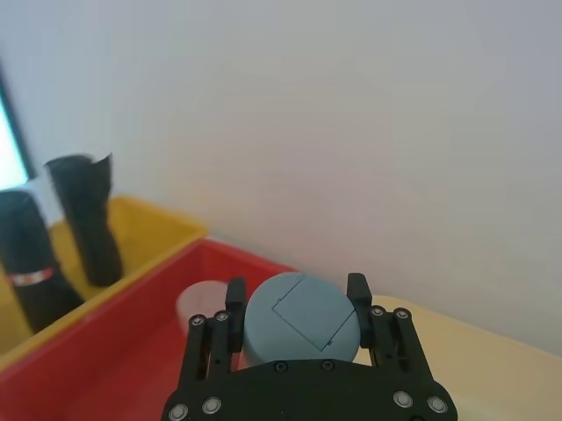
pixel (395, 104) or pixel (154, 228) nearer camera: Pixel (395, 104).
pixel (272, 344) depth value: 12.7cm.
pixel (536, 168) z distance from camera: 23.5cm.
